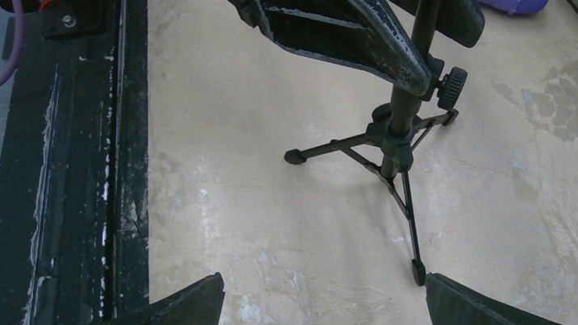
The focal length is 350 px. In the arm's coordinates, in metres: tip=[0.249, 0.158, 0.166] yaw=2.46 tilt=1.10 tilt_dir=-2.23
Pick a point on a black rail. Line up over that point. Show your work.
Black rail: pixel (78, 161)
Where the gripper would land: (334, 308)
Offset right in the image ≈ -0.260 m
Offset up in the image ≈ 0.146 m
Image right, in the arm's axes = (cos(yaw), sin(yaw)) = (cos(2.46), sin(2.46)) = (-0.777, 0.630)
Image up, in the arm's axes = (-sin(yaw), cos(yaw)) = (-0.630, -0.777)
Move = offset right × image right + offset up × image up = -0.260 × (-0.777, 0.630) + 0.146 × (-0.630, -0.777) = (0.110, -0.277) m
Target = tip + move = (0.249, 0.158) + (0.110, -0.277) = (0.359, -0.119) m
Distance to move = √(0.110² + (-0.277)²) = 0.298 m
Lined up to begin with (within 0.02 m)? 0.298 ≥ 0.02, so no
